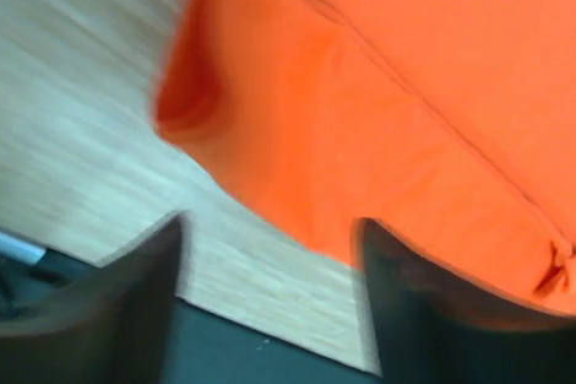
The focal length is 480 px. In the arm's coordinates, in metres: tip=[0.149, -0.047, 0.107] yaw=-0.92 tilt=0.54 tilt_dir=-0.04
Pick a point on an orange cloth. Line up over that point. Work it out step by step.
Orange cloth: pixel (430, 52)
Going straight down, the gripper lands at: (205, 119)
Gap right in the picture ≈ 0.126 m
Gap up in the picture ≈ 0.021 m
Picture right, in the arm's axes = (cos(yaw), sin(yaw)) = (cos(-0.92), sin(-0.92)) = (0.606, -0.796)
Picture up, in the arm's axes = (-sin(yaw), cos(yaw)) = (0.796, 0.606)
Move = gap right × picture right + gap up × picture up = 0.126 × (0.606, -0.796) + 0.021 × (0.796, 0.606) = (0.093, -0.088) m
Goal = tip + move = (0.149, -0.047) + (0.093, -0.088) = (0.242, -0.135) m
Length of the move = √(0.093² + (-0.088)²) = 0.128 m
Already lined up (within 0.02 m)? 0.128 ≥ 0.02, so no
